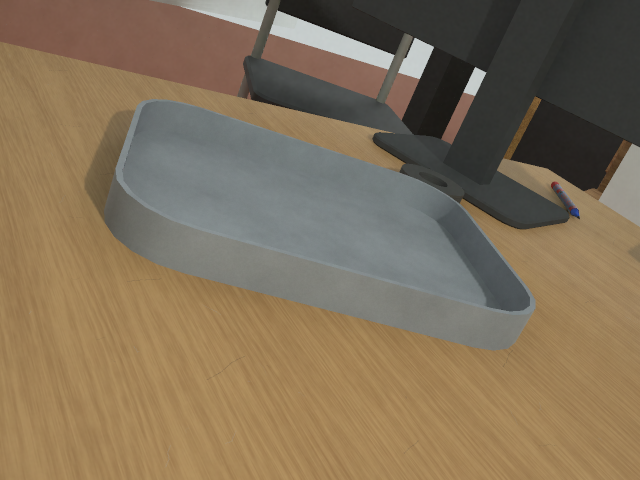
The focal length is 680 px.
Tell me if the monitor at column 520, row 67 is farther away than the pen at column 565, row 199.

No.

Compared with the surface at column 371, row 287, is the surface at column 526, row 268 farther from the camera?

Yes.

Tell me the distance between the surface at column 176, row 169 and the tray at column 311, row 221. (in centimetres) Digits only.

10.7

distance camera the surface at column 135, row 54
(in centimetres) Digits only.

325.6

Say whether the surface at column 203, row 185 sits closer to the lens than the surface at column 397, row 315 does.

No.

